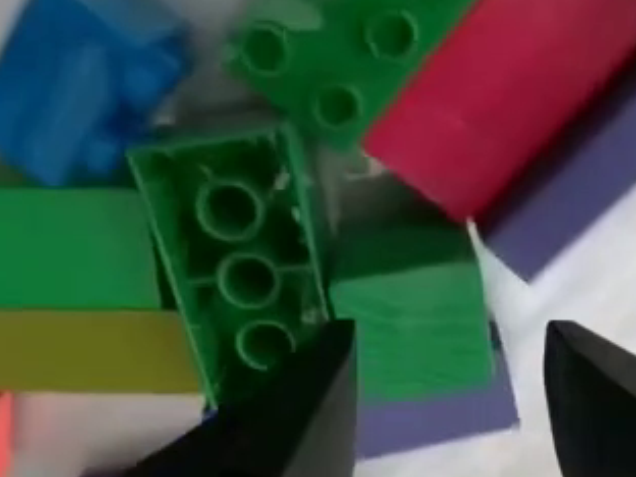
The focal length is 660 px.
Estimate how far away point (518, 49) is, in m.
0.12
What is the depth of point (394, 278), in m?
0.13
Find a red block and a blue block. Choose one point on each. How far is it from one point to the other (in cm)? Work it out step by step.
Red block: pixel (573, 5), depth ≈ 12.0 cm
Blue block: pixel (92, 62), depth ≈ 11.0 cm
Gap in the image plane ≈ 8.4 cm
Depth gap = 12.0 − 11.0 = 1.0 cm
Distance = √(gap in the image plane² + depth gap²) = √(8.4² + 1.0²) = 8.5 cm
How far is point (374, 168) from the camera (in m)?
0.15
